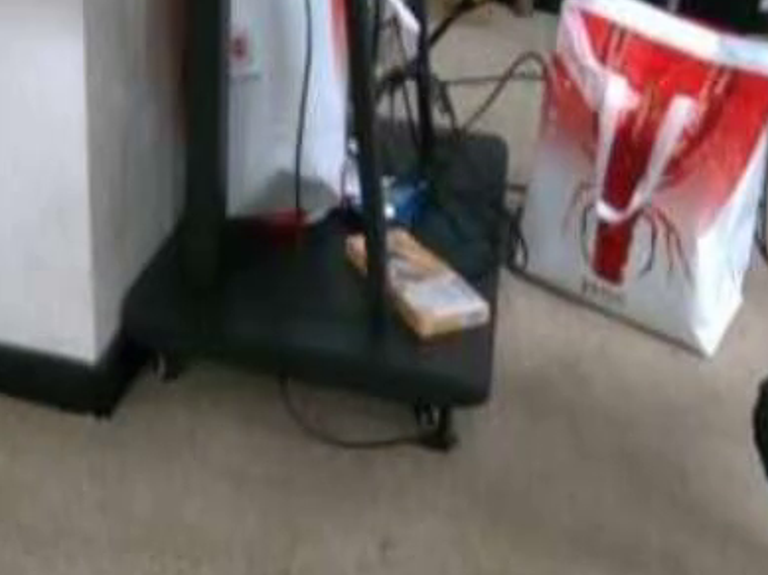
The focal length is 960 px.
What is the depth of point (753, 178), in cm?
121.8
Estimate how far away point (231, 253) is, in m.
1.191
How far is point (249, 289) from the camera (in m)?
1.136
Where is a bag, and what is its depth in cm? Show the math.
Position in the image: (658, 109)
Edges: (538, 145), (762, 190)
Apparent span = sqrt((762 - 538)**2 + (190 - 145)**2) = 228 px
True span ~ 28.5 cm
Depth = focal length * true span / apparent span = 960 * 28.5 / 228 = 120.0 cm
